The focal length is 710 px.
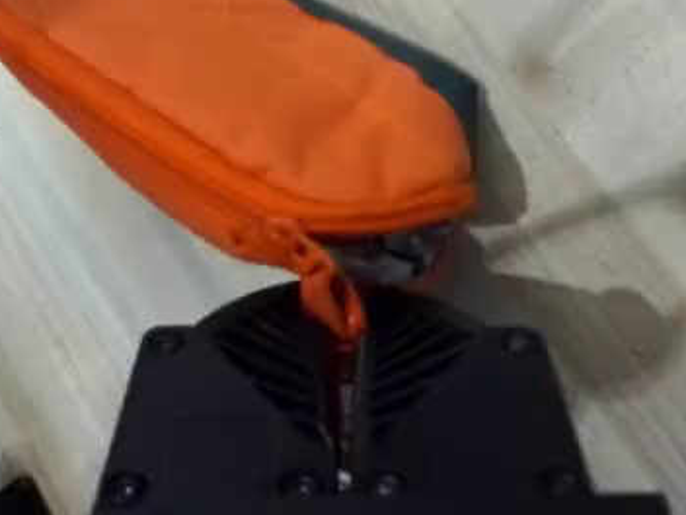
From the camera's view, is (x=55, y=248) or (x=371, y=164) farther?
(x=55, y=248)

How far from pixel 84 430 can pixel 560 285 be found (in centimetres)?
24.5

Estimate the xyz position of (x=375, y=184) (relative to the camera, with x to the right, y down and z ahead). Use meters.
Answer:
(0.008, -0.019, 0.183)

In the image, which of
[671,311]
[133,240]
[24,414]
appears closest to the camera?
[671,311]

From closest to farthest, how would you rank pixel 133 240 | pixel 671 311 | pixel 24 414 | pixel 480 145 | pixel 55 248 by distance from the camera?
pixel 671 311 < pixel 480 145 < pixel 133 240 < pixel 55 248 < pixel 24 414

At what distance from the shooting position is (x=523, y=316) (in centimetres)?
24.2

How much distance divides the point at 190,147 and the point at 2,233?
0.740ft

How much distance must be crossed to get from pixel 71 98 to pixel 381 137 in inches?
3.21

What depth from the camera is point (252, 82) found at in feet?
0.59

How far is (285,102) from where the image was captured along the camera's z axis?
0.639 feet

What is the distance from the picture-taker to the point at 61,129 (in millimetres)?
337

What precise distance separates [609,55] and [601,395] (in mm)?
108

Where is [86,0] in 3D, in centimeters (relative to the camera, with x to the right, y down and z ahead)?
(-7.5, -7.6, 20.7)

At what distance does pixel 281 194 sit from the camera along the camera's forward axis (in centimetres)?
17.9

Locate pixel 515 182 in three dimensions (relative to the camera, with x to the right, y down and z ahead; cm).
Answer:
(5.7, -2.5, 23.7)

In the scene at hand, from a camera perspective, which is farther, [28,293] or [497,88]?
[28,293]

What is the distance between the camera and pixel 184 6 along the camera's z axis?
8.16 inches

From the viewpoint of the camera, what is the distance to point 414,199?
0.603 feet

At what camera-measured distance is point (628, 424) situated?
230 mm

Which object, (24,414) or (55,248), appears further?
(24,414)

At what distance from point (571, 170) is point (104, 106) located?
14.3 cm

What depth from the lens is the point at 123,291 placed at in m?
0.33

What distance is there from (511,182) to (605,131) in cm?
3.3
